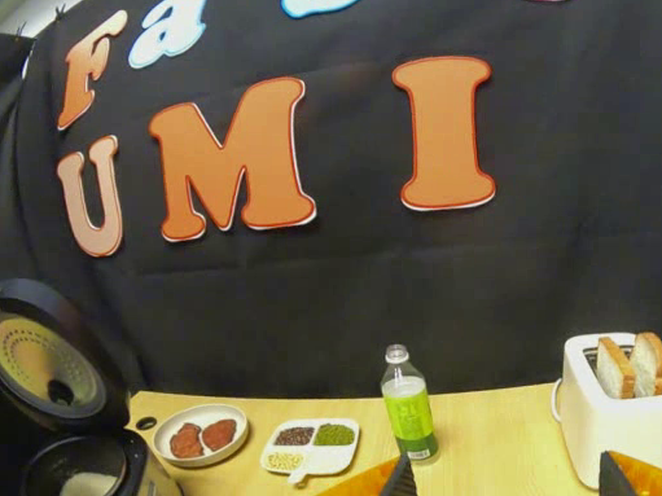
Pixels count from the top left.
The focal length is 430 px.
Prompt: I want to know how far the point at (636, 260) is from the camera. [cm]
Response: Looks like 60.1 centimetres.

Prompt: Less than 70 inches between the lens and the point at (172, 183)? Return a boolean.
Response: true

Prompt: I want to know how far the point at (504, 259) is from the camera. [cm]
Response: Maybe 68.0 centimetres.

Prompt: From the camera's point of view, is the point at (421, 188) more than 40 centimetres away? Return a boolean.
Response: true

